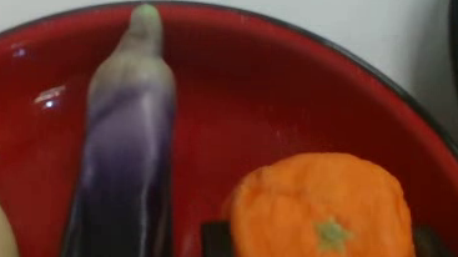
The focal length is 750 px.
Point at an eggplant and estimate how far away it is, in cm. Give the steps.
Position in the image: (117, 236)
Endpoints: (81, 166), (170, 181)
Size in pixels = √((170 − 81)² + (181 − 166)²) = 90 px
True size ≈ 2.8 cm
Depth = focal length × true size ÷ size in pixels = 750 × 2.8 ÷ 90 = 23.3 cm
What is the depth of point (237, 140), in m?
0.27
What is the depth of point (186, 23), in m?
0.26
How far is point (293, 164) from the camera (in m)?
0.18
